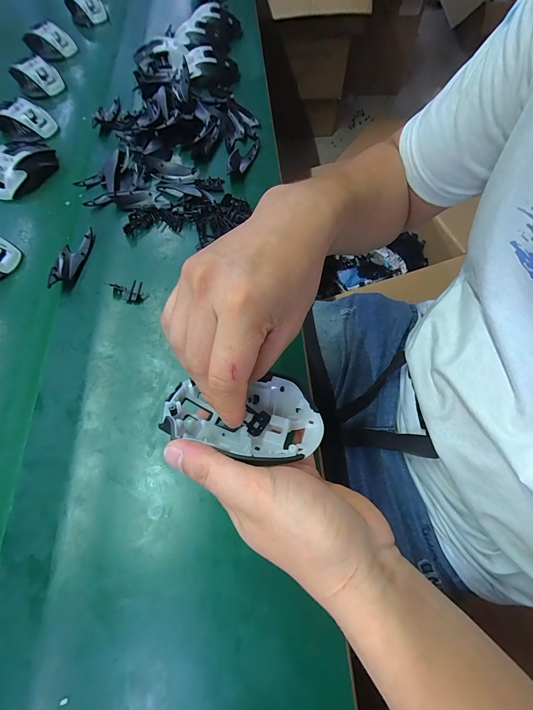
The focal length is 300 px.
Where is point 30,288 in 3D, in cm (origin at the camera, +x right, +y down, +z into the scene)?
(-30.4, -8.5, 38.7)

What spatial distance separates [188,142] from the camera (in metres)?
0.480

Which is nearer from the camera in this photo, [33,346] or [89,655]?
[89,655]

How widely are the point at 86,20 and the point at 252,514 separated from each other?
99.2 cm

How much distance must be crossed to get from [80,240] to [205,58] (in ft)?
1.367

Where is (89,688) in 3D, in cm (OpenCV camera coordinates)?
(-13.6, 25.8, 23.2)

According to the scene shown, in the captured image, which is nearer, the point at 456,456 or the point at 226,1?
the point at 456,456

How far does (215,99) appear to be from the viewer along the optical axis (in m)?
0.522

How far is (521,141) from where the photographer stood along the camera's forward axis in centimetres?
22.0

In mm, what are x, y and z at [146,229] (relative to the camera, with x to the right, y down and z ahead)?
(-168, -176, 422)

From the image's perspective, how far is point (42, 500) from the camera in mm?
282

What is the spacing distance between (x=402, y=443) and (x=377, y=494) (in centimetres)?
8.5

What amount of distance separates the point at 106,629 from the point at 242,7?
3.346 ft

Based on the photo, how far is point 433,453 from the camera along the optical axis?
30.5 centimetres

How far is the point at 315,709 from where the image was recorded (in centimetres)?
22.7

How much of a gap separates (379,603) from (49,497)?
29.4 cm

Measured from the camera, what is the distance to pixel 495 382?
0.264 m

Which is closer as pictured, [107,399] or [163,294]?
[107,399]

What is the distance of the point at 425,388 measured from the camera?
315 mm

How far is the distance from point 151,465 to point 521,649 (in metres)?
0.672

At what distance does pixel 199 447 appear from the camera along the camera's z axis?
18.5 centimetres

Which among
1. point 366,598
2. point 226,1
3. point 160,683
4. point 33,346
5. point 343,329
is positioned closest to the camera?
point 366,598

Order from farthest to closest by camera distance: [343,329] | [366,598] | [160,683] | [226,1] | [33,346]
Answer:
[226,1], [343,329], [33,346], [160,683], [366,598]
